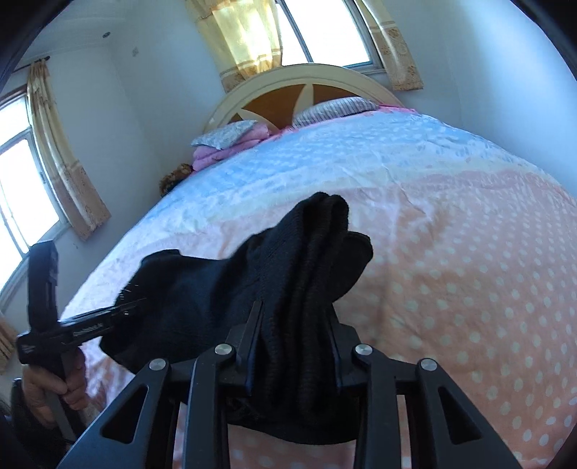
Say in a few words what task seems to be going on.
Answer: Handling dark clothing on a bed
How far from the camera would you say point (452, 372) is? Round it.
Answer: 9 cm
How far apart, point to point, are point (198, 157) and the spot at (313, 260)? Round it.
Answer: 158 cm
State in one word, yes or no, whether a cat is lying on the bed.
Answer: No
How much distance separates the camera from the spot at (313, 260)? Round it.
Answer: 11 cm
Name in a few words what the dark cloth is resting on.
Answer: The bed
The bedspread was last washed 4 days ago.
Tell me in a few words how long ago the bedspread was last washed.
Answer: 4 days ago
